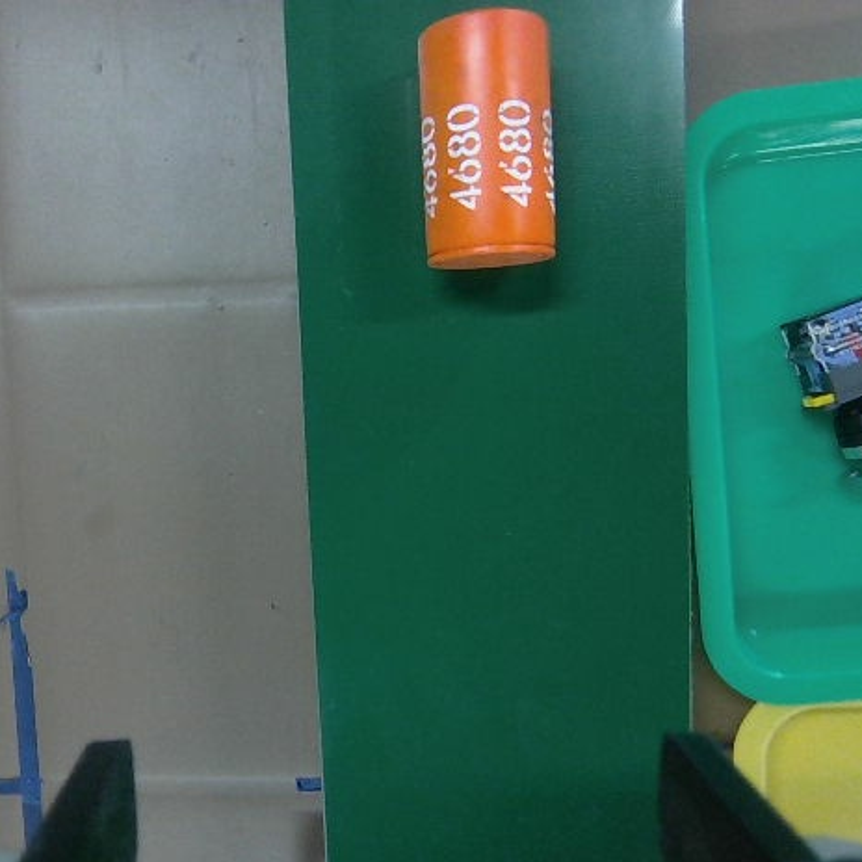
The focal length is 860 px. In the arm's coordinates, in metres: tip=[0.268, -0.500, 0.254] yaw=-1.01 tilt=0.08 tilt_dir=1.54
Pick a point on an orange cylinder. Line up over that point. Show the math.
Orange cylinder: pixel (483, 56)
Where the gripper would land: (392, 570)
Error right in the picture ≈ 0.032 m
Error up in the picture ≈ 0.183 m
Picture right, in the arm's axes = (cos(yaw), sin(yaw)) = (cos(-1.01), sin(-1.01)) = (0.532, -0.847)
Picture up, in the arm's axes = (-sin(yaw), cos(yaw)) = (0.847, 0.532)
Move = error right × picture right + error up × picture up = 0.032 × (0.532, -0.847) + 0.183 × (0.847, 0.532) = (0.172, 0.070) m
Target = tip + move = (0.268, -0.500) + (0.172, 0.070) = (0.440, -0.430) m
Length of the move = √(0.172² + 0.070²) = 0.186 m
Lined up before the move (within 0.02 m)? 0.186 ≥ 0.02, so no
